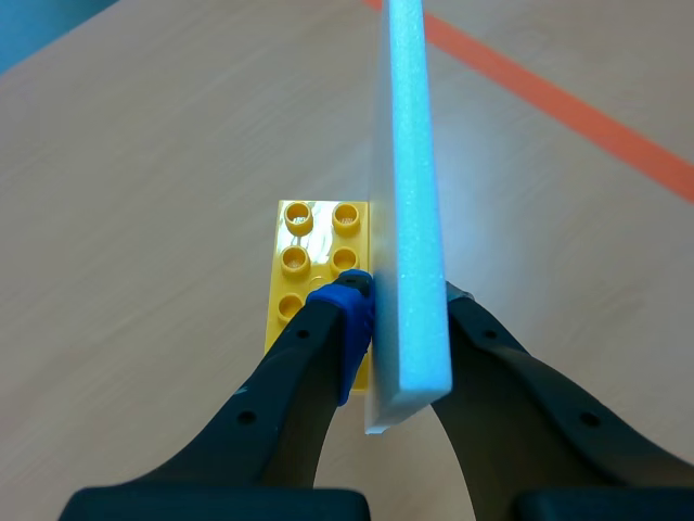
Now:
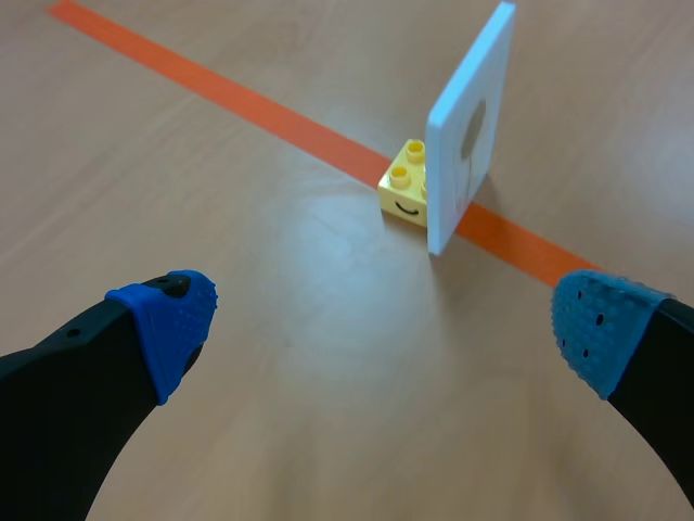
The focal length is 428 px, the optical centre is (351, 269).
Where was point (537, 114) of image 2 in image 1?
out of view
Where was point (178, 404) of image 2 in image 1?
hidden
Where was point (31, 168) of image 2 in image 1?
[299, 124]
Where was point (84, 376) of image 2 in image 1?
on the gripper
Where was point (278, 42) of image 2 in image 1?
[555, 30]
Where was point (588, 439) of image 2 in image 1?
out of view
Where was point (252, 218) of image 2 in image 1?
[542, 213]
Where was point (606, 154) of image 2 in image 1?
out of view
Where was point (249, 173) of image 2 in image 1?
[536, 166]
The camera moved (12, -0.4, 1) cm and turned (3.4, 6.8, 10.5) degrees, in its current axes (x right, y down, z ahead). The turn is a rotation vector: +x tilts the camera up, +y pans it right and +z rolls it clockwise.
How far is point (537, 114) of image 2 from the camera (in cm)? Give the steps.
In image 1: out of view, so can't triangulate
Depth ≈ 23.0 cm
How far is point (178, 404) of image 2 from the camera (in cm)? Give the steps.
In image 1: hidden, so can't triangulate
Depth ≈ 18.7 cm
